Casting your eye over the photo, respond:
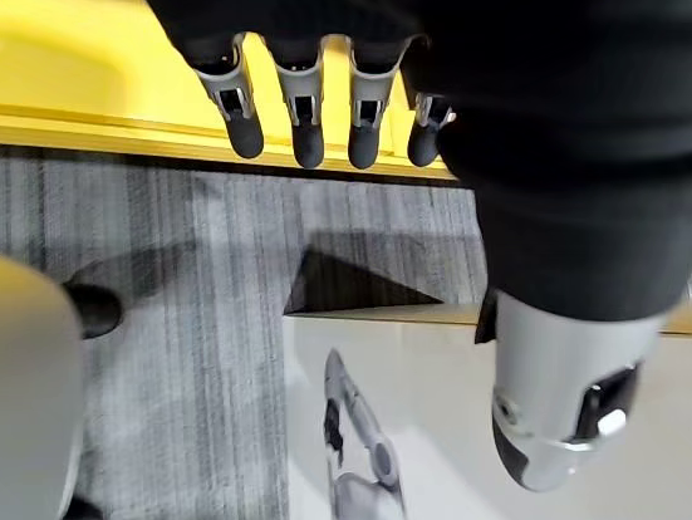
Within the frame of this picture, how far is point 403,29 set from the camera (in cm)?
6.4

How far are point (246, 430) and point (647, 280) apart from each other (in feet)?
1.976

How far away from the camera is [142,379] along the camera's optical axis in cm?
52.7

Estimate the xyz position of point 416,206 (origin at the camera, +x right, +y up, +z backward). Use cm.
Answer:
(13.9, 10.6, -74.6)

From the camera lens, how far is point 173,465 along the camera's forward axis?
536 millimetres

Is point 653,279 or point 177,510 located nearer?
point 653,279

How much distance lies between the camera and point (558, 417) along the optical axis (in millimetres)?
89

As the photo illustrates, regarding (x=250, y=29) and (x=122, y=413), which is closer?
(x=250, y=29)

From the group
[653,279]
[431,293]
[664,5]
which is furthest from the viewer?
[431,293]

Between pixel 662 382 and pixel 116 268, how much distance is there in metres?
0.585

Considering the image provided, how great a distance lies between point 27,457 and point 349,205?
23.57 inches

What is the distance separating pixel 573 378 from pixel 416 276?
0.647 metres

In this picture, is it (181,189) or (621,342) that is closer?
(621,342)

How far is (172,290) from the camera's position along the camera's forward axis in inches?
21.71

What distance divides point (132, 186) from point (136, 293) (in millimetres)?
152

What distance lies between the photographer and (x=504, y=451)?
0.110m

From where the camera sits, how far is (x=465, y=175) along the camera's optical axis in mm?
70

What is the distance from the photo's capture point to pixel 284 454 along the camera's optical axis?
1.967 feet

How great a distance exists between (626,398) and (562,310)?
0.098ft

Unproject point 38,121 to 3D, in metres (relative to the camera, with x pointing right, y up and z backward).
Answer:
(-0.256, 0.116, -0.319)

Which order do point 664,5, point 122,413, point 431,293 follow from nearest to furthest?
point 664,5
point 122,413
point 431,293

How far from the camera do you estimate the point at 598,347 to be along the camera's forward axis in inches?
2.92

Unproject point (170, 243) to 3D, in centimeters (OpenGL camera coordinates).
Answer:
(-25.6, 2.5, -55.9)
